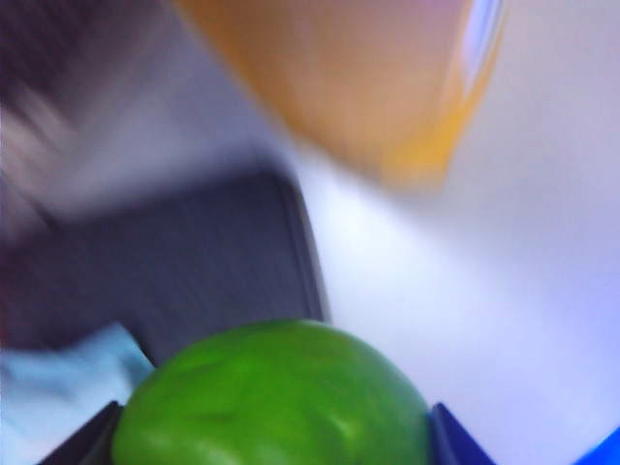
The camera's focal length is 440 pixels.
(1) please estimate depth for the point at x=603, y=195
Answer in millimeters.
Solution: around 271 mm
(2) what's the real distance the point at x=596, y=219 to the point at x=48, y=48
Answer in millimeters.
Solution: around 419 mm
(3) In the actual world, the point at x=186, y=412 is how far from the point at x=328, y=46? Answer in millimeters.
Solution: around 309 mm
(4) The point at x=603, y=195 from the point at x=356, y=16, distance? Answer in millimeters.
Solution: around 208 mm
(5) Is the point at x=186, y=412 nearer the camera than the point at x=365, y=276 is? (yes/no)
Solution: yes
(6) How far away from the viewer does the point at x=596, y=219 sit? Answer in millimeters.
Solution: around 272 mm
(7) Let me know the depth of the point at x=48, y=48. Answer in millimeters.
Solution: around 353 mm
